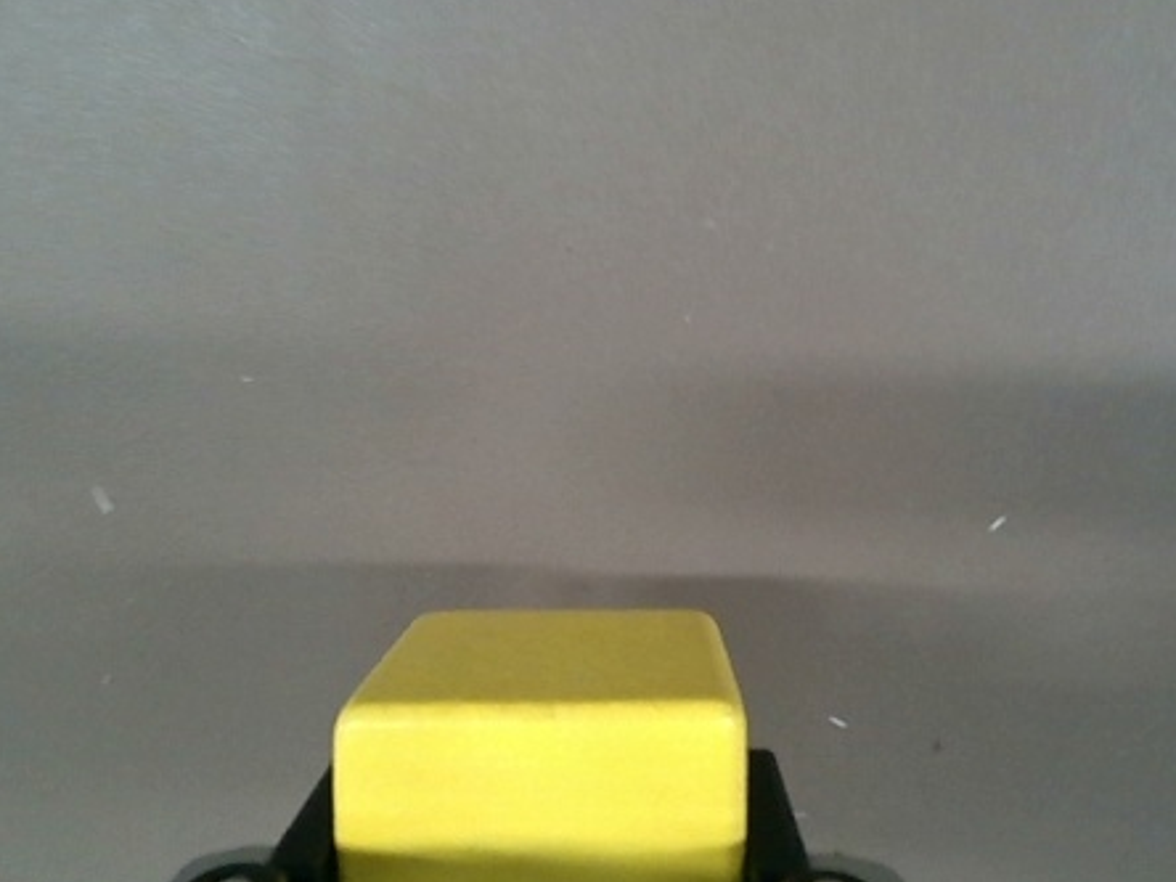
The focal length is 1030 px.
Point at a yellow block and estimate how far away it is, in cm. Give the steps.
Position in the image: (546, 766)
Edges: (337, 838), (742, 838)
Apparent size = 742 − 337 = 405 px
Real size ≈ 5.0 cm
Depth = focal length × real size / apparent size = 1030 × 5.0 / 405 = 12.7 cm
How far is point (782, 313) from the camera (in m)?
0.208
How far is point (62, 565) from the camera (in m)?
0.227
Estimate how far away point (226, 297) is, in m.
0.213
